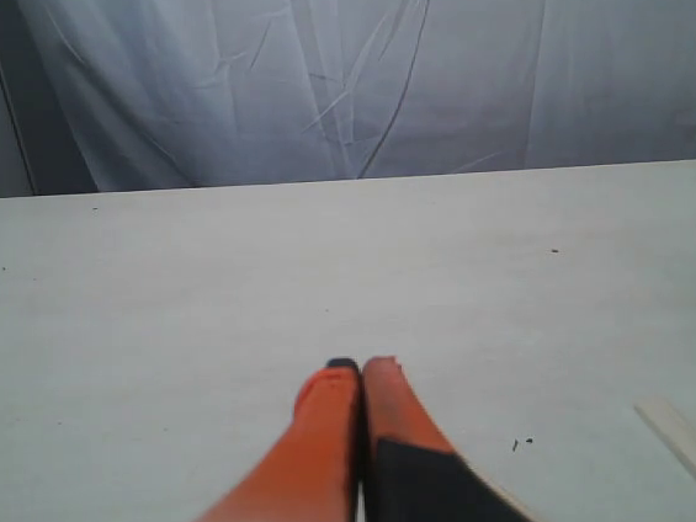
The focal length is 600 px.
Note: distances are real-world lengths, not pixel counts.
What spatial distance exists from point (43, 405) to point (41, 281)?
0.530 ft

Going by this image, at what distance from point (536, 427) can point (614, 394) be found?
64 mm

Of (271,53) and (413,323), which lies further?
(271,53)

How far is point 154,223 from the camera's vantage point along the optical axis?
0.612m

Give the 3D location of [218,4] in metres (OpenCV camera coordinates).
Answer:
(-0.156, -0.310, 0.728)

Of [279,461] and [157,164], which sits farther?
[157,164]

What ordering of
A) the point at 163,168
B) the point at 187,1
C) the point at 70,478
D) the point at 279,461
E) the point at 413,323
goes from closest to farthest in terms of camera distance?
the point at 279,461, the point at 70,478, the point at 413,323, the point at 187,1, the point at 163,168

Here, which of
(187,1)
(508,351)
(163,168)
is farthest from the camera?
(163,168)

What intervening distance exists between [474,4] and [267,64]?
0.268 m

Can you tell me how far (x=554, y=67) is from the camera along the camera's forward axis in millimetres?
788

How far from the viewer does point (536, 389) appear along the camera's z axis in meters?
0.398

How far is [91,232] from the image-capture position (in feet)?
1.960

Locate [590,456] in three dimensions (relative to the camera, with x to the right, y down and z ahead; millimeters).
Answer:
(138, 111, 351)

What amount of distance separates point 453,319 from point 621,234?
0.225 meters

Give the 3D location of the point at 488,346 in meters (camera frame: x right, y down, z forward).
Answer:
(0.101, 0.061, 0.436)

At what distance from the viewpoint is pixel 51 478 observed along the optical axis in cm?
34.5

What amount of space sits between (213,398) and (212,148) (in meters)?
0.517

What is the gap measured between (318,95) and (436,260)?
0.353 m

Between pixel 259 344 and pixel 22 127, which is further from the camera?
pixel 22 127

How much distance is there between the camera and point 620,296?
489mm

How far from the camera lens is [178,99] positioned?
0.805m

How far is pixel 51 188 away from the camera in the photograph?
100.5 cm

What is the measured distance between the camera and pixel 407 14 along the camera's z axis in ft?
2.431
